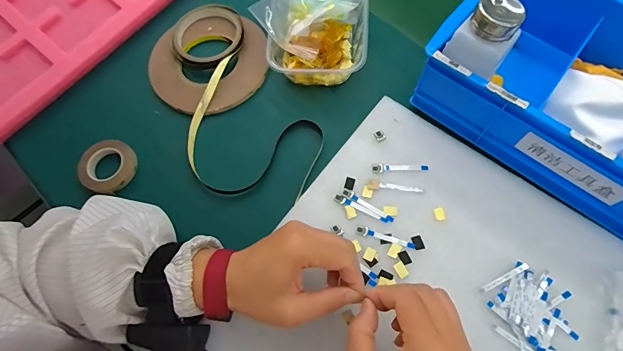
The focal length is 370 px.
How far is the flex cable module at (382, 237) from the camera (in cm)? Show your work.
Edge pixels: (356, 228), (415, 249)
Actual span ≈ 6.3 cm
Span in the image = √((415 − 356)² + (249 − 228)²) = 63 px
Depth = focal length × actual span ÷ span in the image = 370 × 6.3 ÷ 63 = 37.0 cm
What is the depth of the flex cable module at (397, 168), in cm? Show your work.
Edge pixels: (371, 168), (428, 168)
Actual span ≈ 6.2 cm
Span in the image = 428 − 371 = 57 px
Depth = focal length × actual span ÷ span in the image = 370 × 6.2 ÷ 57 = 40.2 cm
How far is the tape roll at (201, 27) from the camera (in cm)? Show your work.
Edge pixels: (173, 37), (244, 37)
Actual span ≈ 9.3 cm
Span in the image = 244 − 173 = 71 px
Depth = focal length × actual span ÷ span in the image = 370 × 9.3 ÷ 71 = 48.5 cm
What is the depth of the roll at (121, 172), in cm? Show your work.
Edge pixels: (76, 167), (137, 167)
Actual span ≈ 7.1 cm
Span in the image = 137 − 76 = 61 px
Depth = focal length × actual span ÷ span in the image = 370 × 7.1 ÷ 61 = 43.1 cm
